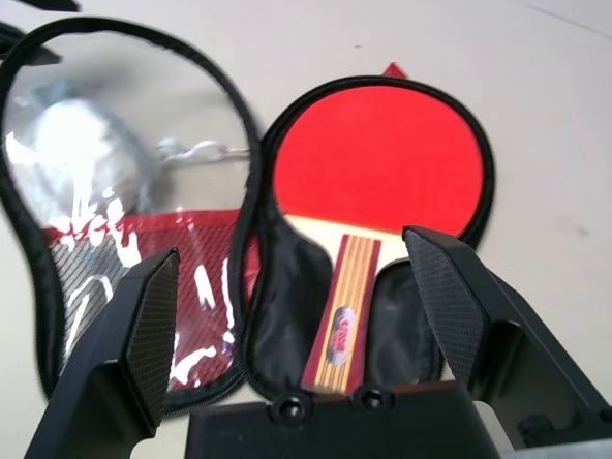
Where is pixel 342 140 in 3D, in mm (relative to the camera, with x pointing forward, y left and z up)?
(302, -27, 66)

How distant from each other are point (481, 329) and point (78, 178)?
0.281 metres

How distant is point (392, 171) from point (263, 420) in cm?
24.5

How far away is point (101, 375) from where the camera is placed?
0.074 meters

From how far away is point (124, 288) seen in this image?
3.73 inches

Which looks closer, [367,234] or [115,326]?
[115,326]

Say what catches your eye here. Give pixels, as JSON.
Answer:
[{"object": "see-through window", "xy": [124, 186]}]

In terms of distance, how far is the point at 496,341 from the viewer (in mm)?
86

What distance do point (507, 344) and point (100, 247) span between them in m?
0.265

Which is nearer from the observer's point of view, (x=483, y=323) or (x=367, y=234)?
(x=483, y=323)

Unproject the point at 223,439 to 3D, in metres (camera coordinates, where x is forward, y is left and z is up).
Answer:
(0.062, 0.013, -0.032)

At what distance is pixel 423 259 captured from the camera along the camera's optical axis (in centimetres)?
12.0

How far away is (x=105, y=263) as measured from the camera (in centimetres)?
27.3

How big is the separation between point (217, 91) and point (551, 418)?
1.080 feet

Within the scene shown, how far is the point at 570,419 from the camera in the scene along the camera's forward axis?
0.230 ft

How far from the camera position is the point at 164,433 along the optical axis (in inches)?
9.21

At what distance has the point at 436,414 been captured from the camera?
0.064m
